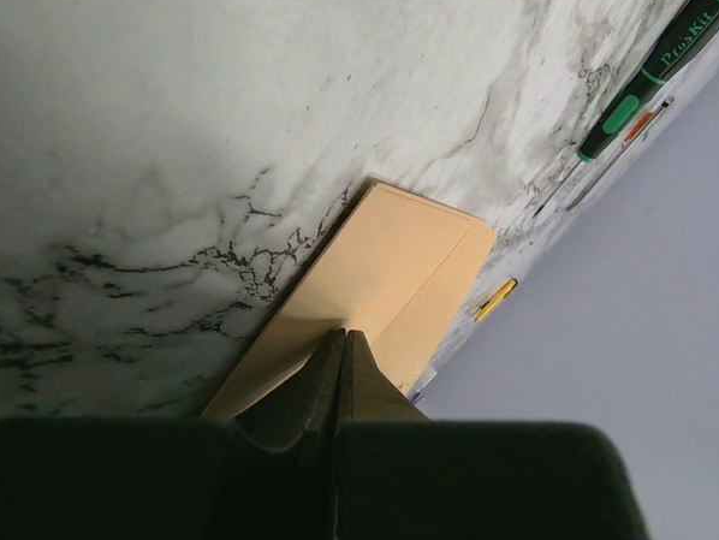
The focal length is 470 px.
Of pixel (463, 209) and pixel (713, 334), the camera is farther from pixel (713, 334).
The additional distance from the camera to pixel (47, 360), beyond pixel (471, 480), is 3 cm.
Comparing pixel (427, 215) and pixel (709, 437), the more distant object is pixel (709, 437).
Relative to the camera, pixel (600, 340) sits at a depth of 75 cm.
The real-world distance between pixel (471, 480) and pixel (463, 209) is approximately 14 cm.
